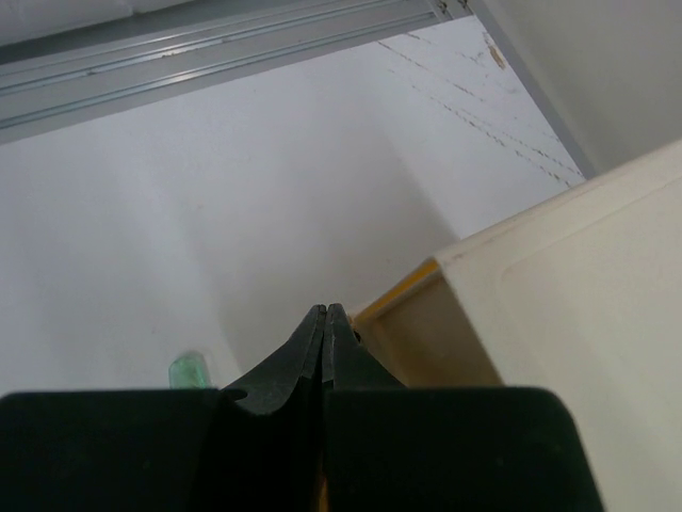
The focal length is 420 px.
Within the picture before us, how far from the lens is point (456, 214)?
37.5cm

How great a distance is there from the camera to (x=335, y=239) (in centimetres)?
34.4

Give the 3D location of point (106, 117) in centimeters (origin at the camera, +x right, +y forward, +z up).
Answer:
(-19.2, 33.8, 11.4)

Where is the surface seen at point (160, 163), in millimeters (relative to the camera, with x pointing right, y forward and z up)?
(-146, 334, 76)

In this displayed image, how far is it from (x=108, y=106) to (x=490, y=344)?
0.38 meters

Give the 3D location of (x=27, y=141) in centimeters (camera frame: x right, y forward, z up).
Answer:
(-24.2, 31.8, 9.0)

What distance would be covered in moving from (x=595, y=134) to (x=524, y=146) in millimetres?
75

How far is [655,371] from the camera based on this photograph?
92 mm

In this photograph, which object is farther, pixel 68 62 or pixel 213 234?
pixel 68 62

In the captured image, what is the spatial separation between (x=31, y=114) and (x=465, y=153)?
376mm

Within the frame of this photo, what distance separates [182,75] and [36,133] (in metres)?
0.13

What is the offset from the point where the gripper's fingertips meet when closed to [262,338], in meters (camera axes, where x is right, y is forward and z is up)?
(-0.054, 0.161, -0.039)

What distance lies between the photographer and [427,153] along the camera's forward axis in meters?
0.39

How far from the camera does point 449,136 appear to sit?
39.9 centimetres

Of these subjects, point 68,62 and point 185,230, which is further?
point 68,62

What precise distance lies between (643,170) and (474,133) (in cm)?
31.8

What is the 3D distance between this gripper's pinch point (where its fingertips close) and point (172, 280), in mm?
200

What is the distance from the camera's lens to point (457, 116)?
1.340 ft

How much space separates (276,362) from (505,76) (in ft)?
1.46

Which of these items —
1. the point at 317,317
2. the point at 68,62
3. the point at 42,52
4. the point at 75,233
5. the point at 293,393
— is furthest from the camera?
the point at 42,52

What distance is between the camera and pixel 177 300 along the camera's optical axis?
1.002 feet

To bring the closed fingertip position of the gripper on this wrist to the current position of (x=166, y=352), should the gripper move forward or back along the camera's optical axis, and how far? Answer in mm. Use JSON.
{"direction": "forward", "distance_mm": 145}

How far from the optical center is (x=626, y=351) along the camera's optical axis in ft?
0.30

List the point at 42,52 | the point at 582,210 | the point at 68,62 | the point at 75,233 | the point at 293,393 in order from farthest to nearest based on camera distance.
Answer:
the point at 42,52
the point at 68,62
the point at 75,233
the point at 582,210
the point at 293,393

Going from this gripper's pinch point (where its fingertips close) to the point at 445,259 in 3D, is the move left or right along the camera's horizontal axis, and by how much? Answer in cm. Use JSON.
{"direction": "right", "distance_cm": 2.7}

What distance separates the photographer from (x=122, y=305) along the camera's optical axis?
0.974ft

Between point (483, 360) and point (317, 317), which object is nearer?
point (483, 360)
